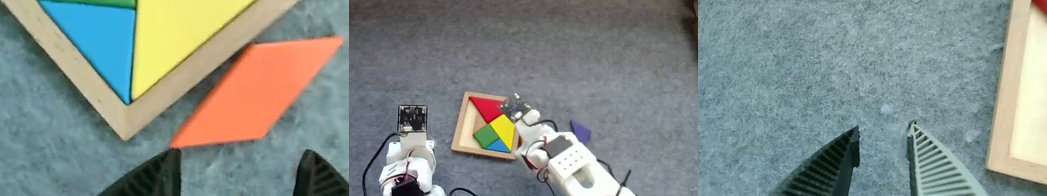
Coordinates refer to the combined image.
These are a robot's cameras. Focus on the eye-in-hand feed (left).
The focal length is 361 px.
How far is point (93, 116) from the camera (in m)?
0.138
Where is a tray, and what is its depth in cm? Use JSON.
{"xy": [261, 18], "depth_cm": 13.0}
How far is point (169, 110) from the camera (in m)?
0.139
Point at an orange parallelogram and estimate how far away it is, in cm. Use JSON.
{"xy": [258, 92], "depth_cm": 13.1}
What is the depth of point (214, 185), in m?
0.141
